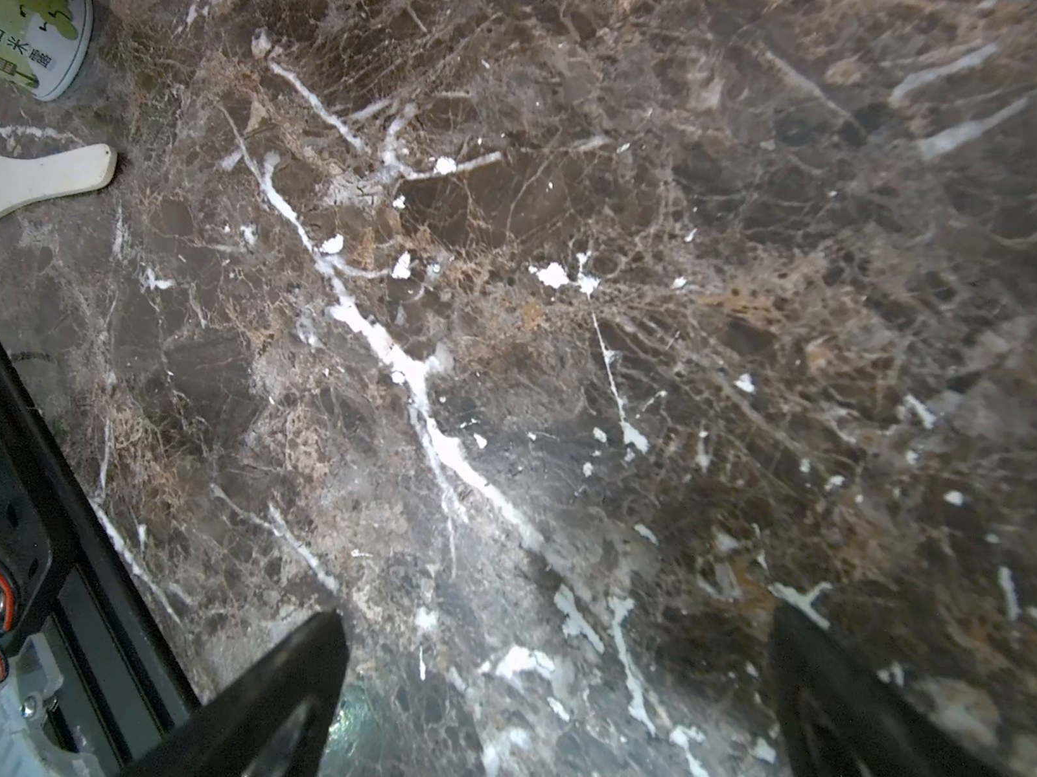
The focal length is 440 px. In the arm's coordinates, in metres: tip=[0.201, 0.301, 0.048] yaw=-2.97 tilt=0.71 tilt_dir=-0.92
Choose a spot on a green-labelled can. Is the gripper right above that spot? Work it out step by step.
Green-labelled can: pixel (44, 41)
Going straight down, the gripper lands at: (598, 584)
Gap right in the image ≈ -0.332 m
Gap up in the image ≈ 0.271 m
Image right, in the arm's axes = (cos(yaw), sin(yaw)) = (cos(-2.97), sin(-2.97)) = (-0.985, -0.171)
Image up, in the arm's axes = (-sin(yaw), cos(yaw)) = (0.171, -0.985)
Move = gap right × image right + gap up × image up = -0.332 × (-0.985, -0.171) + 0.271 × (0.171, -0.985) = (0.373, -0.210) m
Goal = tip + move = (0.201, 0.301) + (0.373, -0.210) = (0.574, 0.091) m
Length of the move = √(0.373² + (-0.210)²) = 0.428 m
Lined up (within 0.02 m)? 0.428 ≥ 0.02, so no
